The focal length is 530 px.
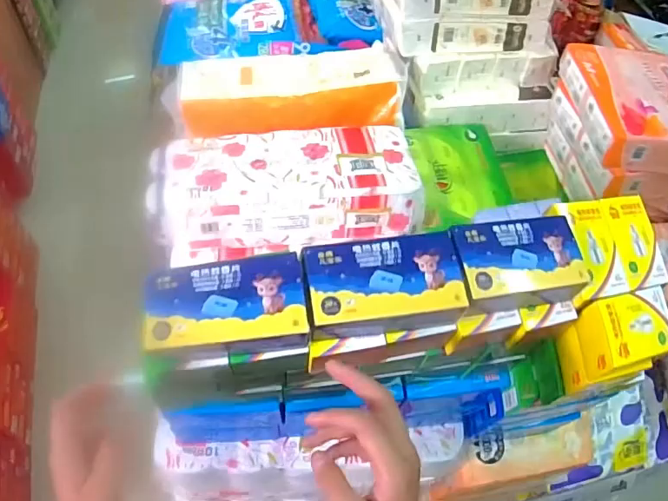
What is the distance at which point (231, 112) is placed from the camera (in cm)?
94.7

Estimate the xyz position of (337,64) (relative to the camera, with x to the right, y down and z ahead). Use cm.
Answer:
(2.4, -36.1, 101.2)

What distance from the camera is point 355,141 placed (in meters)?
0.964

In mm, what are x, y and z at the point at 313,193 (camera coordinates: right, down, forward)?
(-33, -95, 889)

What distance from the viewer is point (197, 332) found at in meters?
0.397

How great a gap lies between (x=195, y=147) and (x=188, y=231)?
0.164 meters

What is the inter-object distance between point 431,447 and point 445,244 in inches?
13.40

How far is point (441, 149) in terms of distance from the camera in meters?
1.088

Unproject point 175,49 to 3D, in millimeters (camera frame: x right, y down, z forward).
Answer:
(-376, -515, 1243)

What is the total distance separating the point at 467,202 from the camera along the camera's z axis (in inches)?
40.63

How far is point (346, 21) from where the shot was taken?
1.284m

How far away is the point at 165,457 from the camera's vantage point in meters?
0.636

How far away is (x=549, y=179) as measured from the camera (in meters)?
1.220

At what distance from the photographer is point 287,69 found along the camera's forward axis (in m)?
0.990
